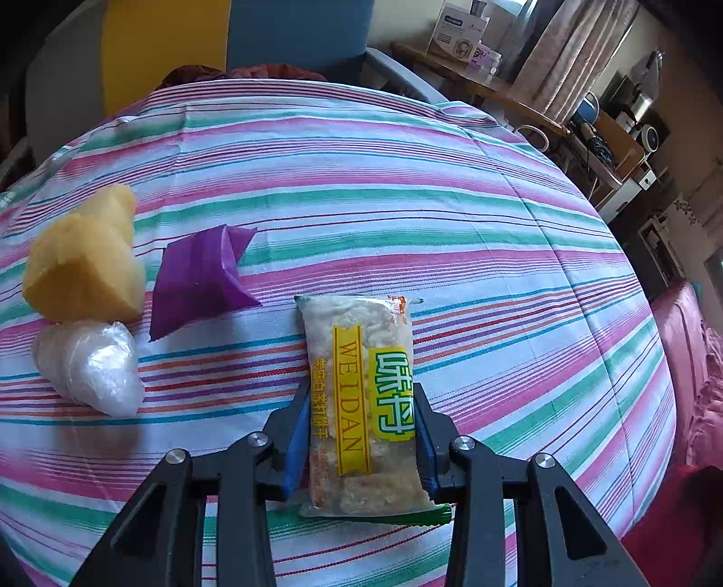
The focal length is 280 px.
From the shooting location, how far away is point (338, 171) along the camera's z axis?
19.1 cm

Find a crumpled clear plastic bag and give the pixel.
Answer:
(91,366)

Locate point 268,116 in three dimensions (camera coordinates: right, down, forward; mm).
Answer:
(-90, -195, 211)

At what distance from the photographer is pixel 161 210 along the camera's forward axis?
144mm

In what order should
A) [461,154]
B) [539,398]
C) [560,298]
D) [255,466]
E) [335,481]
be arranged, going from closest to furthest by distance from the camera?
[255,466]
[335,481]
[539,398]
[560,298]
[461,154]

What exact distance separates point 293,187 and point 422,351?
137 mm

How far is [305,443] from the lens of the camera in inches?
3.50

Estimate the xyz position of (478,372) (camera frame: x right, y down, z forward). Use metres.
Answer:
(0.065, 0.032, 0.141)

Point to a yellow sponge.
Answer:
[86,267]

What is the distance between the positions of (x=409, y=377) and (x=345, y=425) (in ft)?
0.10

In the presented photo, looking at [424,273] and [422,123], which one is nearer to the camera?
[424,273]

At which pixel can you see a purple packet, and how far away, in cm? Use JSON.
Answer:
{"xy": [199, 276], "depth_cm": 9.8}

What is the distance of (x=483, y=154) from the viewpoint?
0.27 meters

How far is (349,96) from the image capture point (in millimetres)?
262

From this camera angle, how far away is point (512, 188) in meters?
0.25

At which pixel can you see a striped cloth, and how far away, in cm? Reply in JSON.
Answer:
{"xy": [452, 203], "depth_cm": 20.2}

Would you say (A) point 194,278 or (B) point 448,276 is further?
(B) point 448,276

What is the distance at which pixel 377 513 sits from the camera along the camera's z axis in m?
0.08

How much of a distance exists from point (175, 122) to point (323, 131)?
6.03 inches

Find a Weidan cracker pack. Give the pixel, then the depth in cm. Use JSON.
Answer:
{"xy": [362, 398], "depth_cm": 9.9}

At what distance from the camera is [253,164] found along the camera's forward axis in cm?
17.7

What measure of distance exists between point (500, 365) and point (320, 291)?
0.365ft
